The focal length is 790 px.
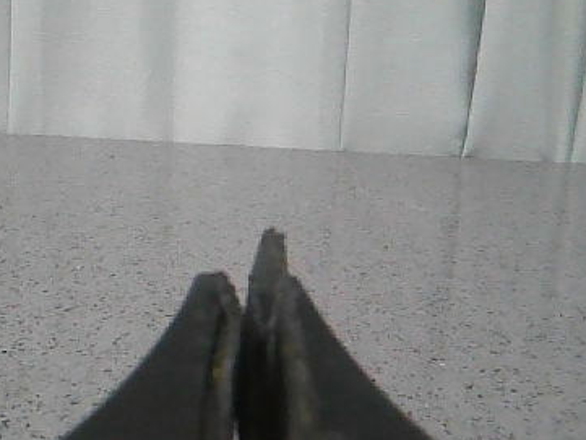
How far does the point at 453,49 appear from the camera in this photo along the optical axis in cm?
71.7

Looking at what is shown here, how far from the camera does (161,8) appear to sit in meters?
0.706

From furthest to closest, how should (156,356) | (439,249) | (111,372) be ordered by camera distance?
(439,249), (111,372), (156,356)

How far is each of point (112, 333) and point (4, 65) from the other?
432 millimetres

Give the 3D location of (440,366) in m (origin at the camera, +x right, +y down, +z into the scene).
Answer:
(0.067, 0.066, 0.376)

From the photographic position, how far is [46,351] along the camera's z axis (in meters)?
0.364

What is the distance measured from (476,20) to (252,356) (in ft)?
2.130

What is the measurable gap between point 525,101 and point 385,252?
0.303m

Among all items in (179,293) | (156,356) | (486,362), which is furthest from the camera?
(179,293)

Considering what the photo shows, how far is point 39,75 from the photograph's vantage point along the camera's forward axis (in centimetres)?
72.6

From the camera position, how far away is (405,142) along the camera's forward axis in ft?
2.470

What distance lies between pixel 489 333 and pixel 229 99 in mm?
402

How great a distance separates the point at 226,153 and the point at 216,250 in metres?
0.248

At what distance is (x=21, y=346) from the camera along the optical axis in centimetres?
36.5

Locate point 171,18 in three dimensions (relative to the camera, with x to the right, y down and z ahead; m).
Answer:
(-0.111, -0.183, 0.710)

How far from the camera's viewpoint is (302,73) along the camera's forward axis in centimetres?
72.8

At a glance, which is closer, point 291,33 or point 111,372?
point 111,372

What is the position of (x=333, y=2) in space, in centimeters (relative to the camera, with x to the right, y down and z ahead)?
(3.7, -19.4, 70.1)

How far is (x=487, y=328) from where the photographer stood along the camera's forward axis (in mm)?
417

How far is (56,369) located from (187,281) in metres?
0.112

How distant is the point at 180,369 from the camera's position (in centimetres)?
9.1

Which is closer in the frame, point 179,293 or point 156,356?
point 156,356

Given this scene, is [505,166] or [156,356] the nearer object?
[156,356]
